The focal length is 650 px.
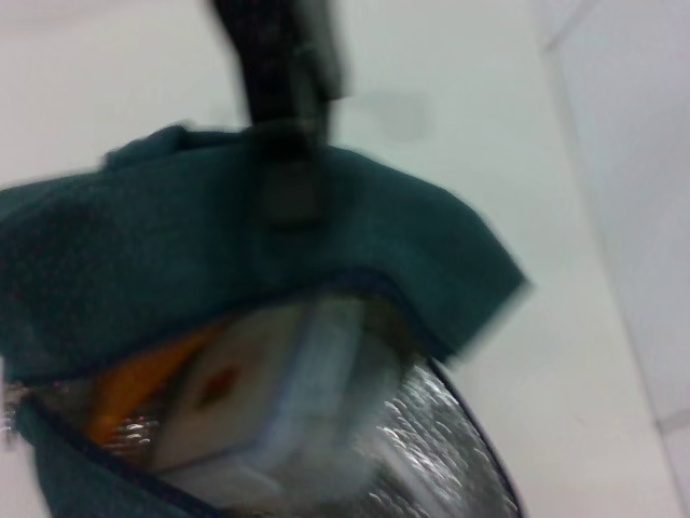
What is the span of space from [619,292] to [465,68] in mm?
237

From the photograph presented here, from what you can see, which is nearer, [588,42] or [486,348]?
[486,348]

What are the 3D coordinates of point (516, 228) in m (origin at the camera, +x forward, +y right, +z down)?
(0.535, 0.135, -0.027)

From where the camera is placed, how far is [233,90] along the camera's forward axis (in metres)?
0.482

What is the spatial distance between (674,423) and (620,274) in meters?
0.126

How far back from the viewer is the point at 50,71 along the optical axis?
1.424 feet

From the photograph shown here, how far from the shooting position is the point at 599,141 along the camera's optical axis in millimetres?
583

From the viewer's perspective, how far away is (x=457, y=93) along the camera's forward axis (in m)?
0.572

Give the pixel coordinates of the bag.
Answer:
[270, 232]

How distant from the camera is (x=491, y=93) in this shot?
1.931ft

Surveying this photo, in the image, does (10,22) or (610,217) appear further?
(610,217)

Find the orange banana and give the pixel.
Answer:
(134,391)

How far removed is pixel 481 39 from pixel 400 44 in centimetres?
9.2

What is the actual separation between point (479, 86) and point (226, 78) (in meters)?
0.230

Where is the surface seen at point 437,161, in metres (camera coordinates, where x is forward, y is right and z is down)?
(0.530, 0.069, -0.081)

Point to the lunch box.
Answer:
(264, 404)

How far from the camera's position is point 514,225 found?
53.5cm

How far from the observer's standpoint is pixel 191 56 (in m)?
0.480

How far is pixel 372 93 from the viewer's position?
53.2cm
